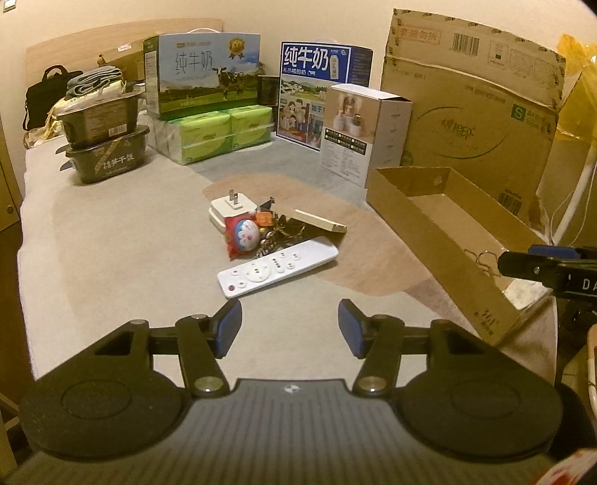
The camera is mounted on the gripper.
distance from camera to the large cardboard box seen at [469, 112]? About 42.7 centimeters from the camera.
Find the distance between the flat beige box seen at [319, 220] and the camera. I'd estimate 33.3 centimeters.
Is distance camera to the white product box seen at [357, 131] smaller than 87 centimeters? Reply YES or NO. YES
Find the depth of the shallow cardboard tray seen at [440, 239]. It's 32.0 centimeters away.
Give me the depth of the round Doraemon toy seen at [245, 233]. Looks like 33.1 centimeters.
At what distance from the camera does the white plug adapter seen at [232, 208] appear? It's roughly 38.6 centimeters from the lens.
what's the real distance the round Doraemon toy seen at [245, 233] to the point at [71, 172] 56.7 centimeters
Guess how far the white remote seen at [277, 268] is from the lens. The depth is 31.4 centimeters.
